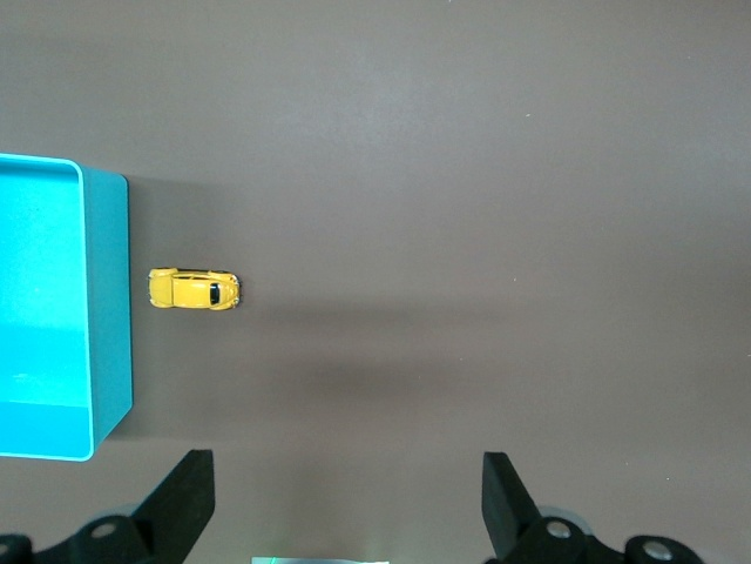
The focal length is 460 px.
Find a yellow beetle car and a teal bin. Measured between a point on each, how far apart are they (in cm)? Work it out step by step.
Yellow beetle car: pixel (194, 289), depth ≈ 52.9 cm
Teal bin: pixel (108, 306), depth ≈ 49.9 cm
Difference across the image ≈ 8.6 cm
Depth difference = 52.9 − 49.9 = 3.0 cm
Total distance = √(difference across the image² + depth difference²) = √(8.6² + 3.0²) = 9.1 cm
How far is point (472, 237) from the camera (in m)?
0.549
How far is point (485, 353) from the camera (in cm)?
58.1
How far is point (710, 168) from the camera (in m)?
0.536
